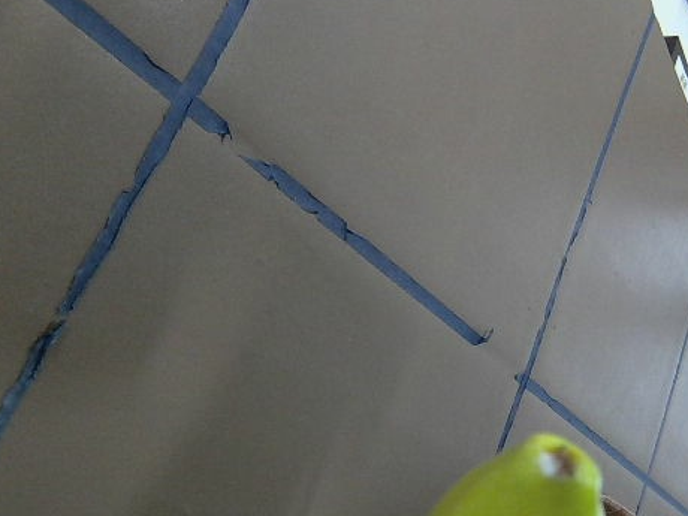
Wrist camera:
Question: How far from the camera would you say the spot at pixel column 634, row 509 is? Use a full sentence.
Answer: Seen from the camera, the spot at pixel column 634, row 509 lies at a depth of 84.0 centimeters.

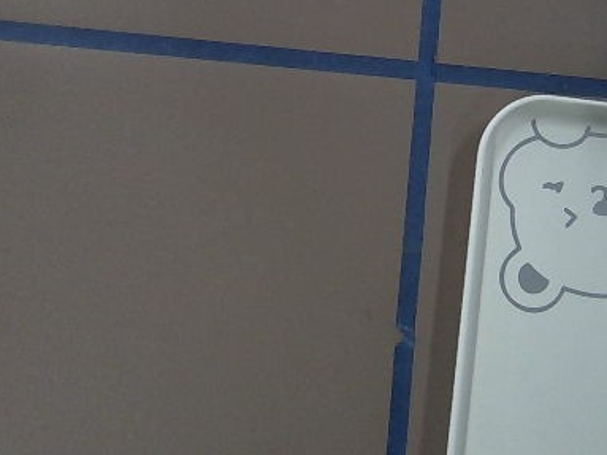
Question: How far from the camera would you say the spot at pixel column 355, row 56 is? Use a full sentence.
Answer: Seen from the camera, the spot at pixel column 355, row 56 lies at a depth of 37.3 centimeters.

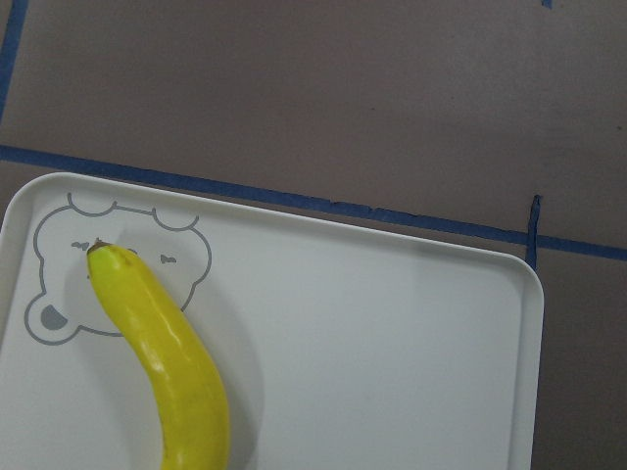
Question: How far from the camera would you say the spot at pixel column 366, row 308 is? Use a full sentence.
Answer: Seen from the camera, the spot at pixel column 366, row 308 lies at a depth of 33.3 centimeters.

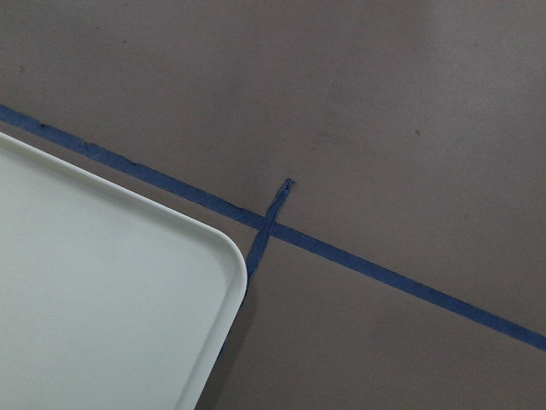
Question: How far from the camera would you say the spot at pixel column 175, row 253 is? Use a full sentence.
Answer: Seen from the camera, the spot at pixel column 175, row 253 lies at a depth of 26.1 centimeters.

